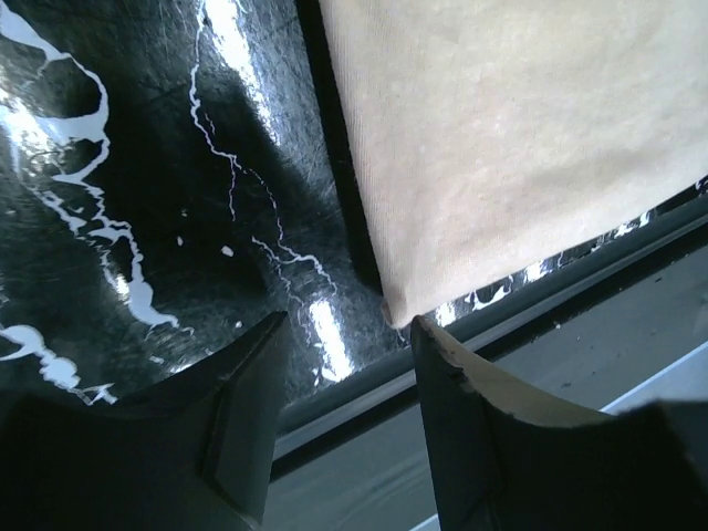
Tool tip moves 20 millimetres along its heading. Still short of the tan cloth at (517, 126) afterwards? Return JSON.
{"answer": true}
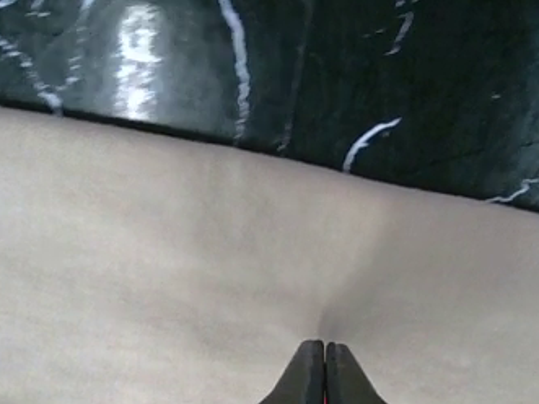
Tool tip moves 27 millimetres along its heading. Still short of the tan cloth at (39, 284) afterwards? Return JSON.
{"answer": false}
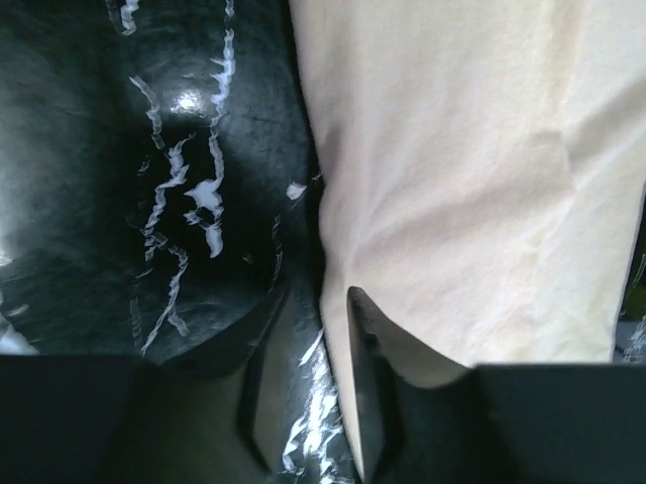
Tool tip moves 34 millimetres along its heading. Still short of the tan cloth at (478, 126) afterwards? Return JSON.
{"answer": true}
